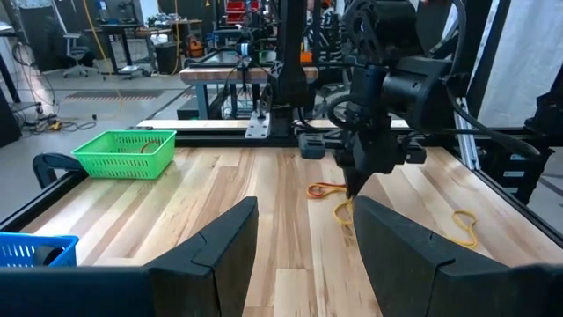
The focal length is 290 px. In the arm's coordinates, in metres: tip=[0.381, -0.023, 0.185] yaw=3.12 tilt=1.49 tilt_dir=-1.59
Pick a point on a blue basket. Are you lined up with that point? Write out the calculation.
Blue basket: at (18, 243)
Where the gripper would land if it went straight down: below the image
Offset right in the image ~ -0.296 m
Offset up in the image ~ 0.145 m
Image right, in the arm's axes = (cos(yaw), sin(yaw)) = (cos(3.12), sin(3.12)) = (-1.000, 0.022)
Image up, in the arm's axes = (-sin(yaw), cos(yaw)) = (-0.022, -1.000)
Move = offset right * image right + offset up * image up = -0.296 * (-1.000, 0.022) + 0.145 * (-0.022, -1.000) = (0.293, -0.152) m
Target = tip + move = (0.381, -0.023) + (0.293, -0.152) = (0.674, -0.175) m
Distance to move = sqrt(0.293**2 + (-0.152)**2) = 0.330 m
Lined up (within 0.02 m)? 0.330 >= 0.02, so no
